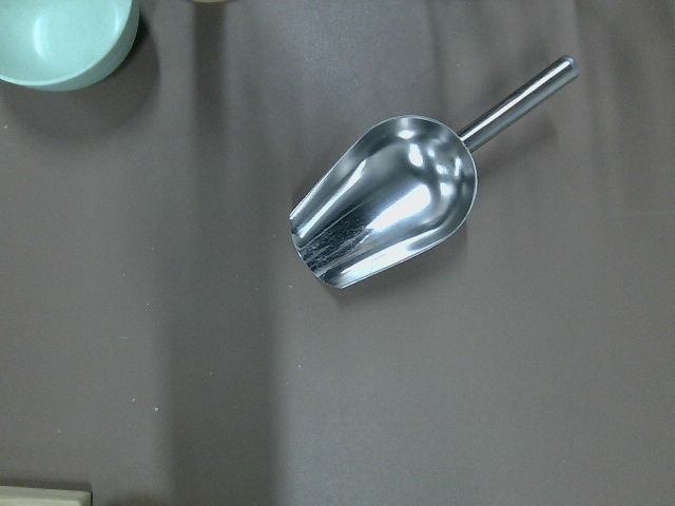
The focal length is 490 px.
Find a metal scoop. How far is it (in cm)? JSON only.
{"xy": [399, 192], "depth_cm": 36.9}
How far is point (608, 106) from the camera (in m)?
0.393
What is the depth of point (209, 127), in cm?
39.8
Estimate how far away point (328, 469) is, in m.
0.382
